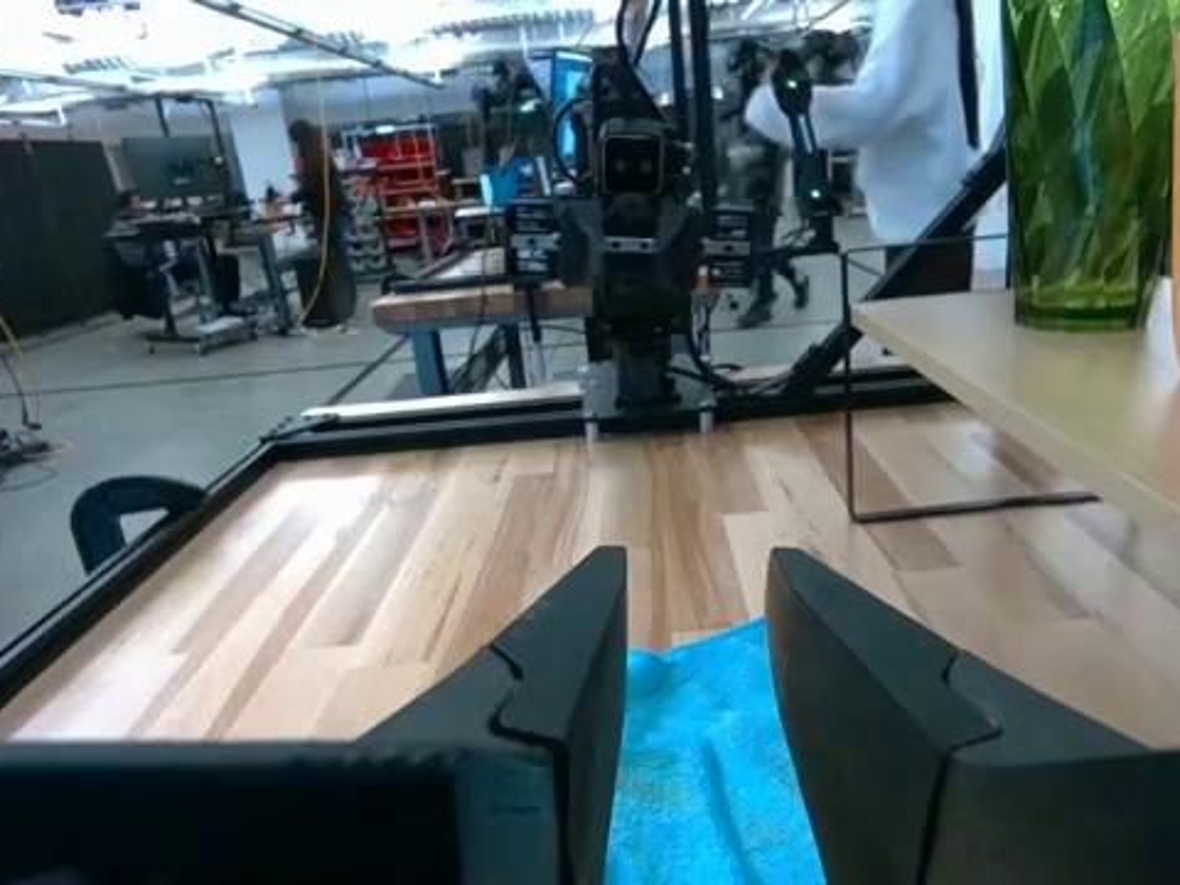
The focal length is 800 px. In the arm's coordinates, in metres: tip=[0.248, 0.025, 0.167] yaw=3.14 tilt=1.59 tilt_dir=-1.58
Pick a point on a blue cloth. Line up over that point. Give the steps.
Blue cloth: at (711, 827)
Where the gripper would land: below the image
Gap right in the image: about 0.000 m
Gap up in the image: about 0.135 m
Image right, in the arm's axes = (cos(yaw), sin(yaw)) = (cos(3.14), sin(3.14)) = (-1.000, 0.002)
Image up, in the arm's axes = (-sin(yaw), cos(yaw)) = (-0.002, -1.000)
Move = gap right * image right + gap up * image up = 0.000 * (-1.000, 0.002) + 0.135 * (-0.002, -1.000) = (0.000, -0.135) m
Target = tip + move = (0.248, 0.025) + (0.000, -0.135) = (0.248, -0.110) m
Length of the move = sqrt(0.000^2 + (-0.135)^2) = 0.135 m
Lined up before moving (within 0.02 m)? 0.135 >= 0.02, so no
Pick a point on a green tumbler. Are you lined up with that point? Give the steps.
Green tumbler: at (1087, 47)
Where the gripper would land: below the image
Gap right in the image: about 0.201 m
Gap up in the image: about 0.292 m
Image right, in the arm's axes = (cos(yaw), sin(yaw)) = (cos(3.14), sin(3.14)) = (-1.000, 0.002)
Image up, in the arm's axes = (-sin(yaw), cos(yaw)) = (-0.002, -1.000)
Move = gap right * image right + gap up * image up = 0.201 * (-1.000, 0.002) + 0.292 * (-0.002, -1.000) = (-0.202, -0.292) m
Target = tip + move = (0.248, 0.025) + (-0.202, -0.292) = (0.046, -0.267) m
Length of the move = sqrt((-0.202)^2 + (-0.292)^2) = 0.355 m
Lined up (within 0.02 m)? 0.355 >= 0.02, so no
